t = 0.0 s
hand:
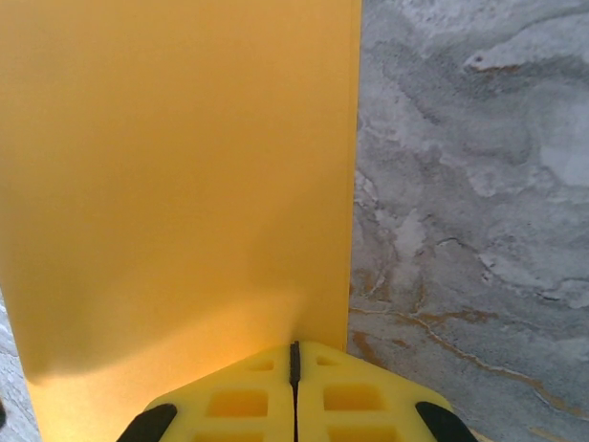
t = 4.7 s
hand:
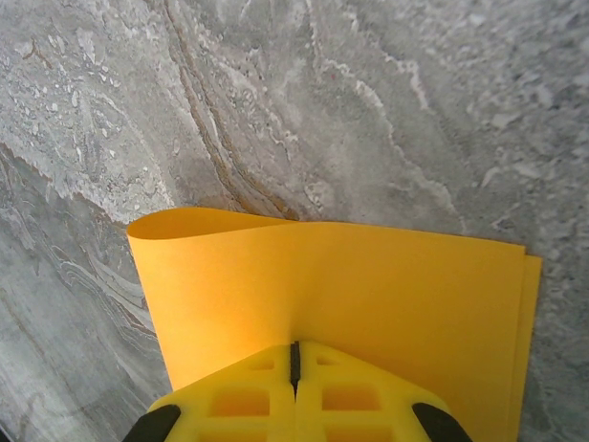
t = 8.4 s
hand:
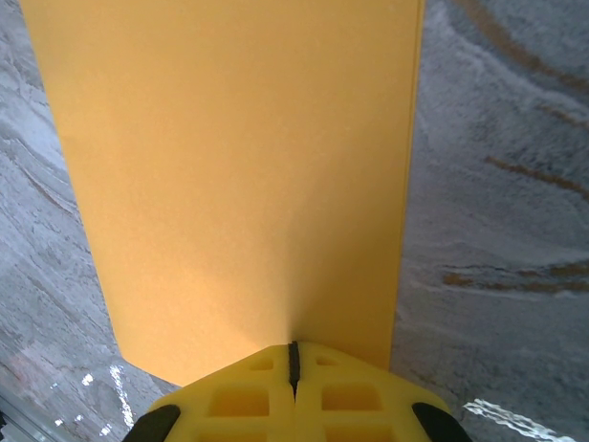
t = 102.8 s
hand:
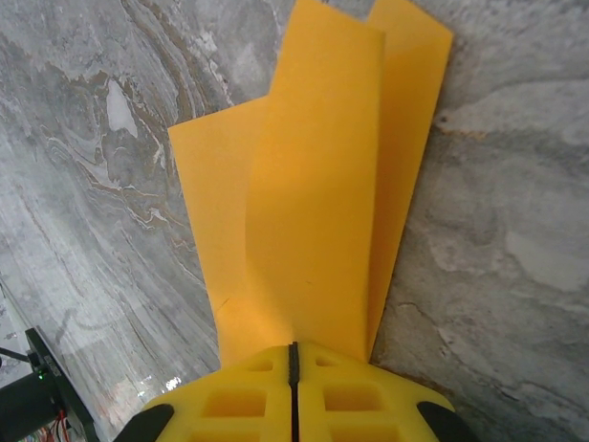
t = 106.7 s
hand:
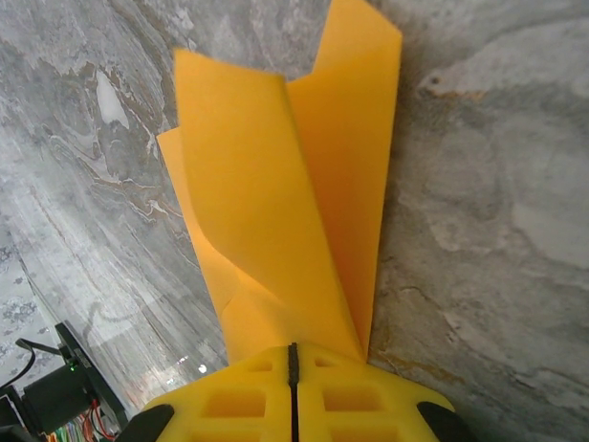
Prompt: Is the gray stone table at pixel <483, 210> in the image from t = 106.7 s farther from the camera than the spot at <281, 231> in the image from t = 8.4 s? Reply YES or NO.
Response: NO

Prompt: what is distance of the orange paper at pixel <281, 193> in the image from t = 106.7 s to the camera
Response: ~7.2 cm

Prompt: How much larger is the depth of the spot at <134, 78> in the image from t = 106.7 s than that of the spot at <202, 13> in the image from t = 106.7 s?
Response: ~3.0 cm

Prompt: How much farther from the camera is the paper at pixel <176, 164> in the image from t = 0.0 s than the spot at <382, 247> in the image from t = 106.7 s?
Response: 2.6 cm

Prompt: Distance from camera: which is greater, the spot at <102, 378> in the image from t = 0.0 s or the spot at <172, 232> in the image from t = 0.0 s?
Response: the spot at <102, 378> in the image from t = 0.0 s

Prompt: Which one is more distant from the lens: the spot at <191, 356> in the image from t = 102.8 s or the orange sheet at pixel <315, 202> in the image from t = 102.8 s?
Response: the spot at <191, 356> in the image from t = 102.8 s

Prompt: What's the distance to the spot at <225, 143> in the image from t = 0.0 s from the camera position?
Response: ~8.3 cm

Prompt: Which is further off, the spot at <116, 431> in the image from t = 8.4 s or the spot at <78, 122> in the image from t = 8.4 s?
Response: the spot at <116, 431> in the image from t = 8.4 s

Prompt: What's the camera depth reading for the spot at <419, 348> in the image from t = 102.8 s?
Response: ~6.9 cm

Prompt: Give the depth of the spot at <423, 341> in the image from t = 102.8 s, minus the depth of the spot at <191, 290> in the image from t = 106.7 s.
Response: -6.3 cm

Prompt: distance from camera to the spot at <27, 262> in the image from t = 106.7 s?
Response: ~53.9 cm

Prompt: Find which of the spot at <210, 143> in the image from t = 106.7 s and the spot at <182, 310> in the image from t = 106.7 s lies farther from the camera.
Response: the spot at <182, 310> in the image from t = 106.7 s

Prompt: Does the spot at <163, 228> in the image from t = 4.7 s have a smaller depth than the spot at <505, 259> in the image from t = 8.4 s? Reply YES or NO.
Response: NO

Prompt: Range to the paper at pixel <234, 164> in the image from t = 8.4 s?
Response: ~7.8 cm

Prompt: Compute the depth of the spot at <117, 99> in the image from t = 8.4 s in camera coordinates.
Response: ~8.8 cm

